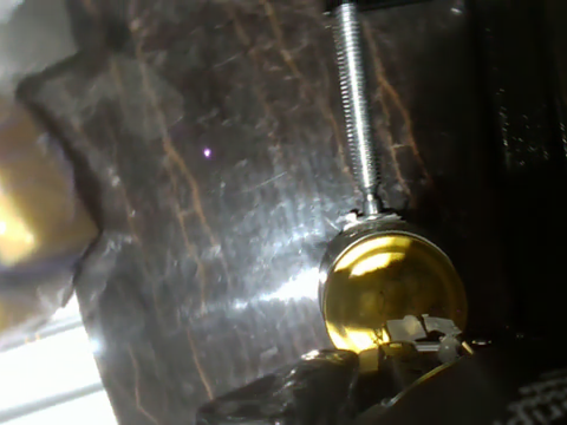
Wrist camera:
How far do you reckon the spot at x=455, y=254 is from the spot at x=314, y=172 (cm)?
10.6cm
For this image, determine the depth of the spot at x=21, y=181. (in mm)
313mm
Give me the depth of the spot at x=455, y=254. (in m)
0.340m
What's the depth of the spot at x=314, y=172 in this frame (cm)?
35.1cm
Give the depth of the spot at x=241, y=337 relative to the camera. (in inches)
14.1in
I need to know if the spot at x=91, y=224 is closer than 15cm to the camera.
no
